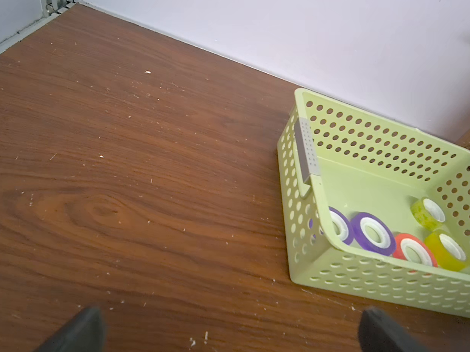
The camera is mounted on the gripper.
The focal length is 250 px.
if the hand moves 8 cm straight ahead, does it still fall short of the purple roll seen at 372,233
Yes.
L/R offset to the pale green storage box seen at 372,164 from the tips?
Right by 21.5 cm.
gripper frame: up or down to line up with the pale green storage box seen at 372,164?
Down.
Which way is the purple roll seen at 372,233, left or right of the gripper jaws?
Right.
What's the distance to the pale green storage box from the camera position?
Approximately 39.2 cm.
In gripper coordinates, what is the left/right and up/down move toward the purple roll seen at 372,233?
Right by 16.9 cm / down by 11.9 cm.
